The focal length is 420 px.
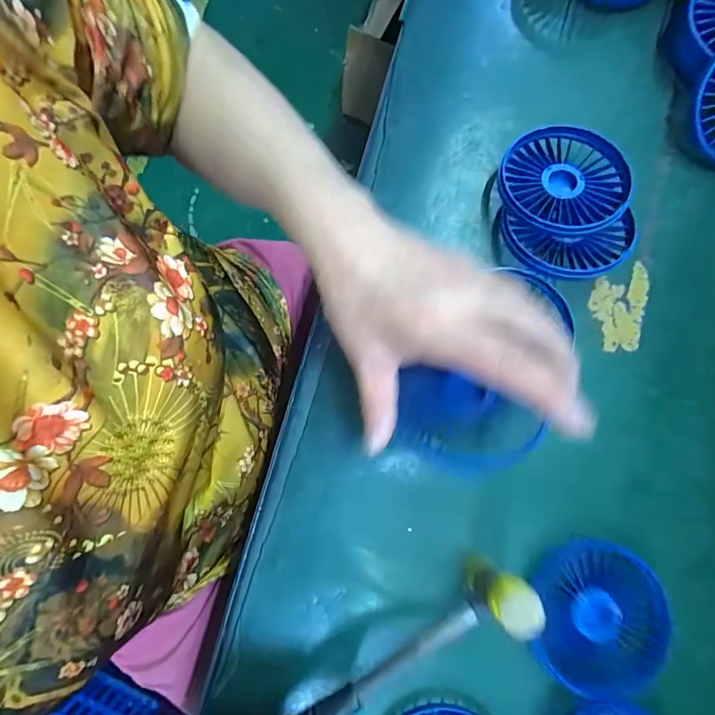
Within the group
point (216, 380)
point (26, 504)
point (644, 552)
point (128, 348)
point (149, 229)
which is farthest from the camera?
point (644, 552)

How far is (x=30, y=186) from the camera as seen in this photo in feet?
0.51

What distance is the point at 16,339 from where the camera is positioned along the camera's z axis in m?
0.15

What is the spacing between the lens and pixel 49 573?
17.6 centimetres

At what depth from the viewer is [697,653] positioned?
0.27 meters

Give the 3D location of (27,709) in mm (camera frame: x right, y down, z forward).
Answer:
(-146, 155, 186)

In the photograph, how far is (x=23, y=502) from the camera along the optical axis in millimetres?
162

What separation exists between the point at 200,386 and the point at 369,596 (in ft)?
0.57

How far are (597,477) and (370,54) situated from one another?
3.105 ft

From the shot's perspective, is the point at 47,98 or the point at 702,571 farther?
the point at 702,571

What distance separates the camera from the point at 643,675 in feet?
0.84

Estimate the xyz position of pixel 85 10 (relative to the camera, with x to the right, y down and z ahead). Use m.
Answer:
(-0.120, -0.153, 0.186)

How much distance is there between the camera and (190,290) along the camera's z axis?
0.22m

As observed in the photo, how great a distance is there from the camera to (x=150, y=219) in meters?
0.21

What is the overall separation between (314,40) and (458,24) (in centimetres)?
95.4

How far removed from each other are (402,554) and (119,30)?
33.2 centimetres

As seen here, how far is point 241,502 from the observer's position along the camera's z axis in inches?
13.00

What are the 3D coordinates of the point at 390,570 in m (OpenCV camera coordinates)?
(0.021, 0.139, 0.276)

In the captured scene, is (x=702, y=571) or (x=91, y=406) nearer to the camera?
(x=91, y=406)

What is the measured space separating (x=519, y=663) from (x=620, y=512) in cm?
11.5

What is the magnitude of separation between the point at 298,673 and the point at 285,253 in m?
0.40

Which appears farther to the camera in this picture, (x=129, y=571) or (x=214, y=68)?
(x=214, y=68)

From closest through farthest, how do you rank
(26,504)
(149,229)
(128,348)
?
1. (26,504)
2. (128,348)
3. (149,229)
